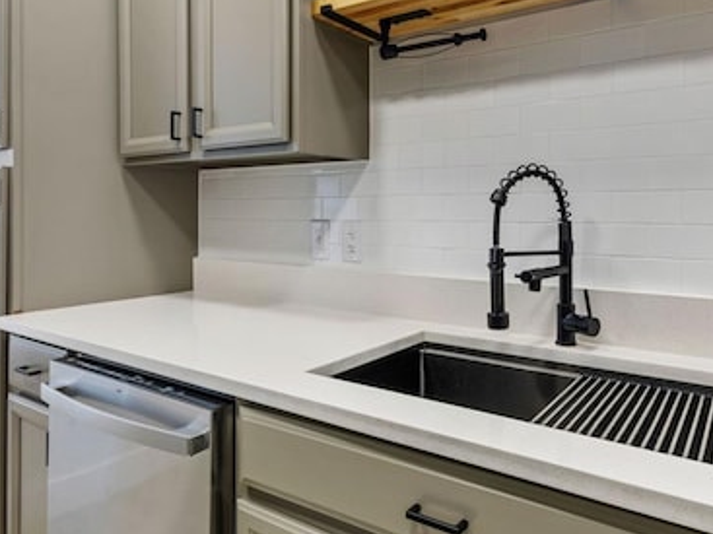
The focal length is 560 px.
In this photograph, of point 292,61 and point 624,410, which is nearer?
point 624,410

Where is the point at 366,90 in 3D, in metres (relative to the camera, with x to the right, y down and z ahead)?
(0.03, -0.57, 1.75)

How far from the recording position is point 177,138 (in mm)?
1840

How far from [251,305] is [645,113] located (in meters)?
1.40

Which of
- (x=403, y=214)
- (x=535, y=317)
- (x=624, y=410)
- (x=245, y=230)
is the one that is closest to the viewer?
(x=624, y=410)

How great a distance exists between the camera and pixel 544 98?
1.40 metres

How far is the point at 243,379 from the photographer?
1163 millimetres

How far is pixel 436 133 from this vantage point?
161cm

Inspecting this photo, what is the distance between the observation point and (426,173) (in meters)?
1.65

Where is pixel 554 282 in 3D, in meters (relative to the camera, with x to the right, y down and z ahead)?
(0.52, 0.04, 1.41)

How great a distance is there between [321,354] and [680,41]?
1110 mm

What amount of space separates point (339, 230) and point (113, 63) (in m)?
1.00

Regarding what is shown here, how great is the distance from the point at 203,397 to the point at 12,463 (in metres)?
0.97

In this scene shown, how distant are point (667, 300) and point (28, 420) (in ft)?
5.84

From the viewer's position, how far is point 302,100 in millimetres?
1542

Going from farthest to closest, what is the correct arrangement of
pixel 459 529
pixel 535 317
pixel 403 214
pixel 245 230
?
1. pixel 245 230
2. pixel 403 214
3. pixel 535 317
4. pixel 459 529

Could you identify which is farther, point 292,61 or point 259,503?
point 292,61

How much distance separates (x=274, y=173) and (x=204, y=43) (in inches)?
20.0

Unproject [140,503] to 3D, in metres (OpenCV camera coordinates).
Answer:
(-0.46, 0.51, 1.35)

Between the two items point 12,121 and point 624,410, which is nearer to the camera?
point 624,410

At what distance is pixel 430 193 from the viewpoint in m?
1.64

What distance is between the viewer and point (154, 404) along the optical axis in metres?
1.32

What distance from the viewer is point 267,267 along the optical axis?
6.77ft
